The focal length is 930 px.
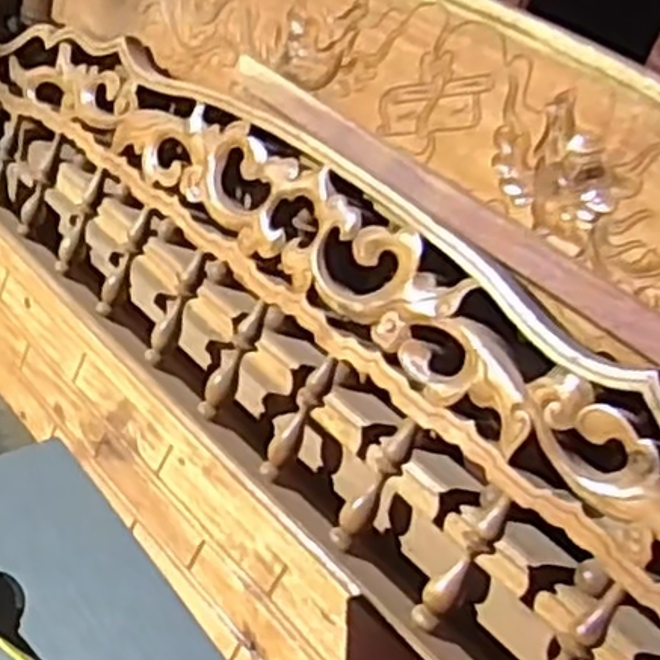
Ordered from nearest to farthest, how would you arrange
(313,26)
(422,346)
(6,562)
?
1. (6,562)
2. (422,346)
3. (313,26)

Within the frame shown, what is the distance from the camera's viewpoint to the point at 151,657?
1.732 feet

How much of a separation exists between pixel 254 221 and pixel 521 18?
29.5cm

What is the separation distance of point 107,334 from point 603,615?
629 millimetres

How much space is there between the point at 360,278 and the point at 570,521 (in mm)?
305

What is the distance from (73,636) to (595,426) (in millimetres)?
408

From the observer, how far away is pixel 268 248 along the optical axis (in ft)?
3.101

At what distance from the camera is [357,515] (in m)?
0.850

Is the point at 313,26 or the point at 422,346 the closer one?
the point at 422,346

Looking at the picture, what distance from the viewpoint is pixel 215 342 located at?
107.2cm

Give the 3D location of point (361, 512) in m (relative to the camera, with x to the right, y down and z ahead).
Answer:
(0.028, 0.167, 0.849)

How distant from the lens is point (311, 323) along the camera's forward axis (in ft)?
2.926

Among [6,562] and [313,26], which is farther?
[313,26]

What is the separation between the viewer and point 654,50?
783mm

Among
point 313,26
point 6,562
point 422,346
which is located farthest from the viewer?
point 313,26

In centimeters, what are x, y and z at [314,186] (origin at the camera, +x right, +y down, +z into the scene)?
(-1.8, -12.9, 91.8)

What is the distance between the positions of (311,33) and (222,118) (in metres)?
0.123

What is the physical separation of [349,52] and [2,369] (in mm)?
591

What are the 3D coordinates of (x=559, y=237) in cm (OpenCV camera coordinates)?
(17.5, -6.6, 79.6)

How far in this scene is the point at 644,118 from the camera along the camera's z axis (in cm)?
74.9

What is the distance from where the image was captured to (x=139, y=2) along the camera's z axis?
45.45 inches

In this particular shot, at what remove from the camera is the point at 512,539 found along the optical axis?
0.853 metres
